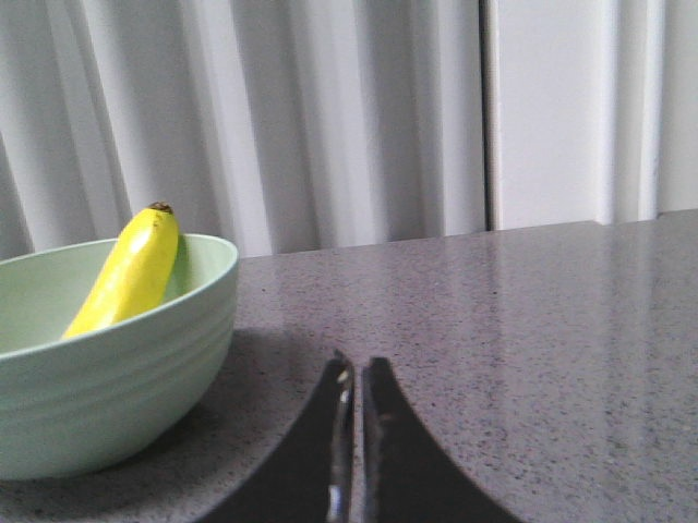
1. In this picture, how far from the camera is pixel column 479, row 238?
630 mm
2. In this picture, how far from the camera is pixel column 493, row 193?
642 mm
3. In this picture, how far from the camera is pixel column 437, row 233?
673 mm
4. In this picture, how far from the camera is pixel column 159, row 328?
241 mm
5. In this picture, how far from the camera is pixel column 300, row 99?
636 mm
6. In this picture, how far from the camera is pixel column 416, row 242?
647 mm
